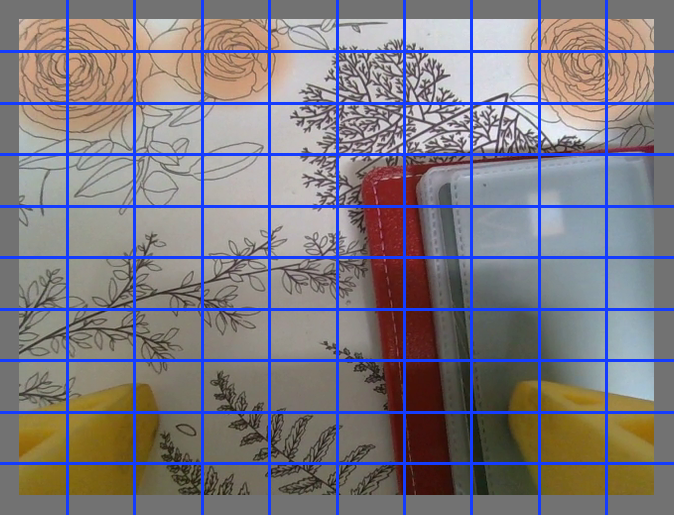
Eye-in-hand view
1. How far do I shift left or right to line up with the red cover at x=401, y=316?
Right 1.3 centimetres
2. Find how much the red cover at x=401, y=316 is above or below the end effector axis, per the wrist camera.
Up 1.6 centimetres
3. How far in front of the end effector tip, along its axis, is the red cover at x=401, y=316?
1.1 centimetres
